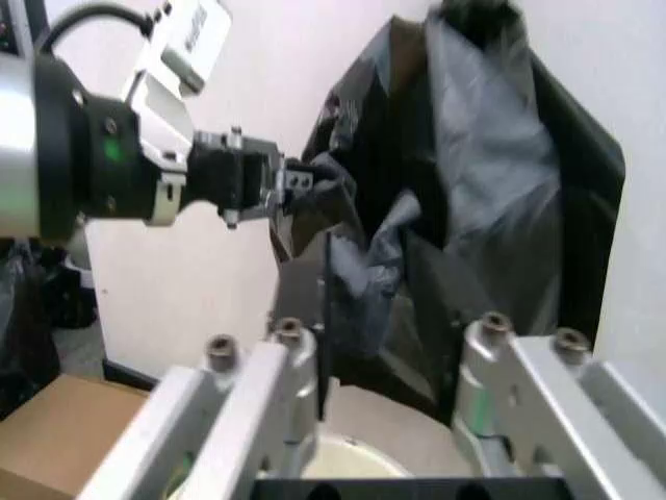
> the depth at pixel (212, 313) in cm?
Approx. 60.1cm.
> Distance, pixel (31, 325) to pixel (187, 243) in cm?
Approx. 51.2cm.
> Identify whichever of pixel (187, 243) and pixel (622, 33) lies farther from the camera.
Pixel (187, 243).
